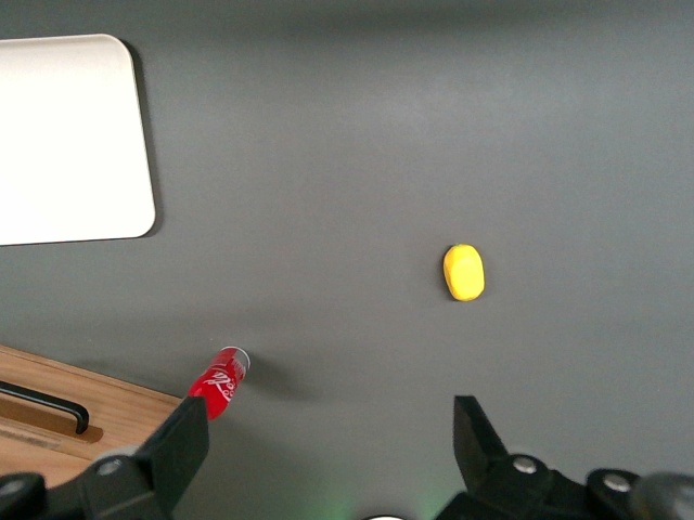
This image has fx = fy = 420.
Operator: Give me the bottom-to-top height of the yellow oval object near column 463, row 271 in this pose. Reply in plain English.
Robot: Its top is 4.1 centimetres up.
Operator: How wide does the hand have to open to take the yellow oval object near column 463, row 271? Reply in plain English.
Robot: Somewhere near 5.3 centimetres.
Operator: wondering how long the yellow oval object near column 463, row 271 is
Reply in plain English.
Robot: close to 7.9 centimetres
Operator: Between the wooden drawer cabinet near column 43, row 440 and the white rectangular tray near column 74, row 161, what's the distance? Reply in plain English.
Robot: roughly 36.4 centimetres
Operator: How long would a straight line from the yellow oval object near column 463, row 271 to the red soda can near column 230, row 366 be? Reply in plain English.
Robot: ~35.0 centimetres
